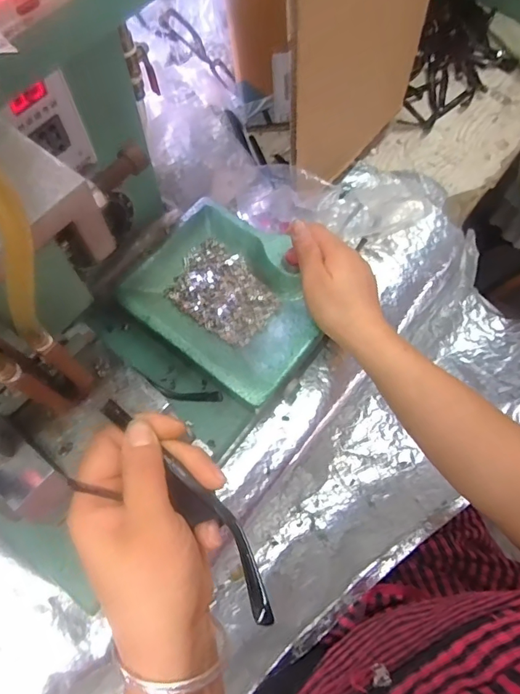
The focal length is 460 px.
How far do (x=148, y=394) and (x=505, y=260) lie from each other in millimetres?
1022

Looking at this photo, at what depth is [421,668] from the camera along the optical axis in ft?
0.884

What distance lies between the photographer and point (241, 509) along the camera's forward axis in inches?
17.24

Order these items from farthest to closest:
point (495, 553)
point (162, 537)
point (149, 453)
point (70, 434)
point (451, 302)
point (451, 302), point (495, 553), point (70, 434), point (149, 453), point (162, 537)

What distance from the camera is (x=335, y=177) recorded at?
0.590 metres

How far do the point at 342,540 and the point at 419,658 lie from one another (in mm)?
228

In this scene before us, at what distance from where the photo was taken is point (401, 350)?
1.286 feet

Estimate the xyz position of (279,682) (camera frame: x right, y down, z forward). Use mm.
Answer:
(16, 282, 383)

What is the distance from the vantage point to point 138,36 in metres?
0.645

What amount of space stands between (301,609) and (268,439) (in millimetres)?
167

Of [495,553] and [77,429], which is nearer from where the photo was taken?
[77,429]

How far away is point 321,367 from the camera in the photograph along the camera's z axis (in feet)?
1.604

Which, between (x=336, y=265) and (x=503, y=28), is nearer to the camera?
(x=336, y=265)

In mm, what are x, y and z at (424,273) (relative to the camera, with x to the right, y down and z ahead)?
(197, -87, 546)

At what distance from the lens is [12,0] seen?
0.173m

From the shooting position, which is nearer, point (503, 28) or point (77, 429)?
point (77, 429)

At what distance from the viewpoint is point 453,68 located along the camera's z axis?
67.6 cm

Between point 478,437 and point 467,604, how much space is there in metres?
0.122

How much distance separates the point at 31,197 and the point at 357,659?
0.360 meters

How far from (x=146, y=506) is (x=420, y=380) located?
0.833 feet

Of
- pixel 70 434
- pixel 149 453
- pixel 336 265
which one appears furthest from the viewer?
pixel 336 265

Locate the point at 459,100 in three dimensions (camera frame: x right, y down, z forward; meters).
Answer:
(0.287, -0.354, 0.656)

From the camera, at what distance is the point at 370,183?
57.3cm
